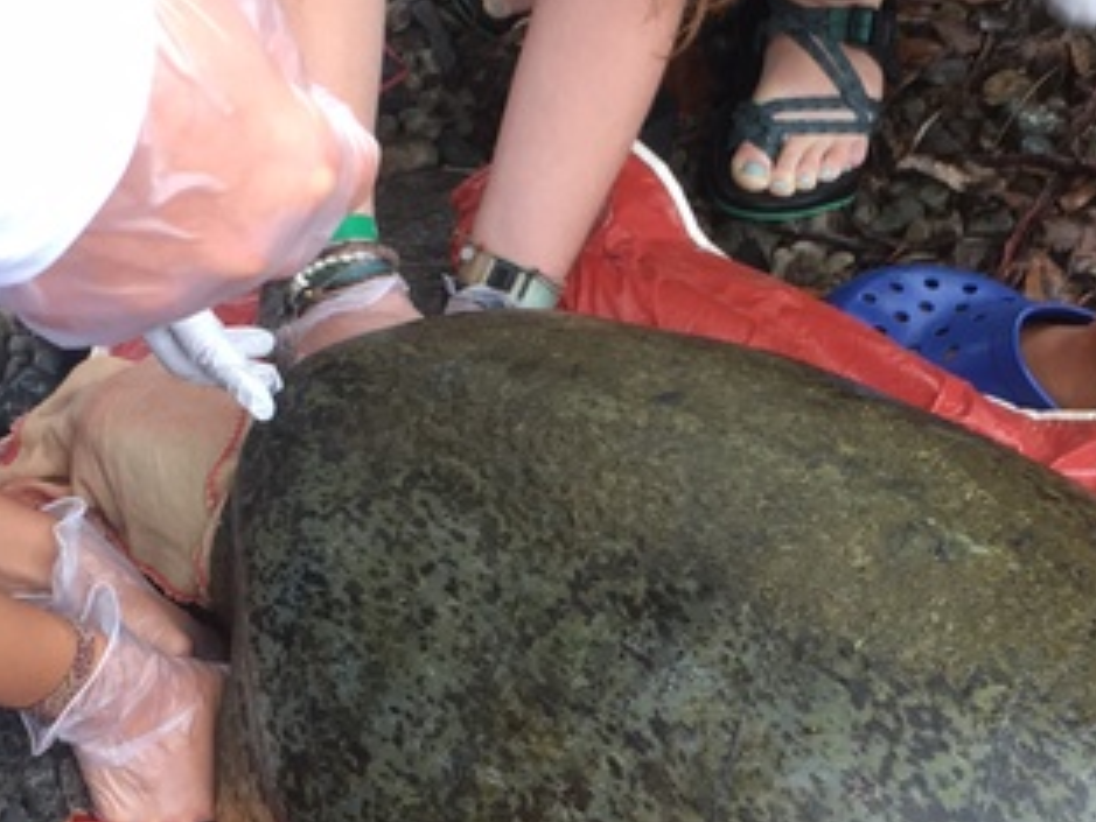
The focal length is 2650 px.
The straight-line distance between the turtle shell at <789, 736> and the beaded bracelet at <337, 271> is 0.51 metres.
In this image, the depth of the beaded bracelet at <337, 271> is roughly 1.75 metres.
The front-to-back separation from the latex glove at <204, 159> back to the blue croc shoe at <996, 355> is 0.70 metres.
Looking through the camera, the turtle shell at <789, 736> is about 1.46 metres away.
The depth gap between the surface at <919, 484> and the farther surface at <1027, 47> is 0.68 metres.
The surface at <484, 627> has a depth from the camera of 1.52 metres.
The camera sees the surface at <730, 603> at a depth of 1.48 metres.
